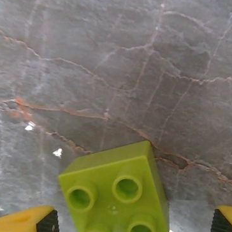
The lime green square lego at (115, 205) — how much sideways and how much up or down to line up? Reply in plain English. The offset is 6 mm left and 12 mm up.
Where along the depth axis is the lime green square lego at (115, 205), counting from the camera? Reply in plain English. The depth is 83 mm.
